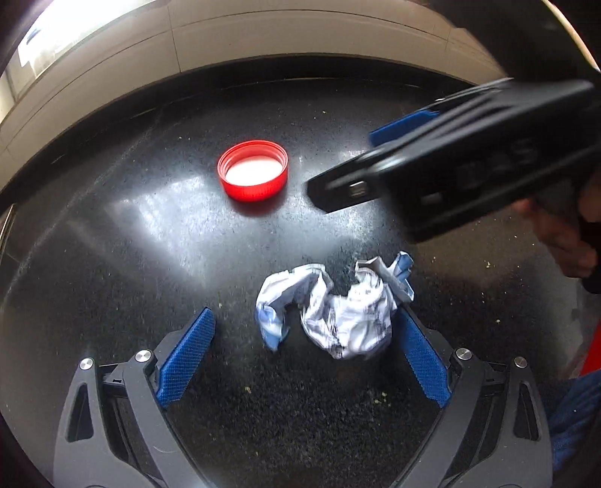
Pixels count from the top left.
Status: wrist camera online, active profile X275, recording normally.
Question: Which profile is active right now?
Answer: X275

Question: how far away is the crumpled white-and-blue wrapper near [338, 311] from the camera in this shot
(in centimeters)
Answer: 9.4

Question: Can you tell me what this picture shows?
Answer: A gripper with blue pads is over a shiny black counter with a crumpled white-and-blue wrapper and a round red cap on it, while another black device is held in from the right.

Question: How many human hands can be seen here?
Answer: One

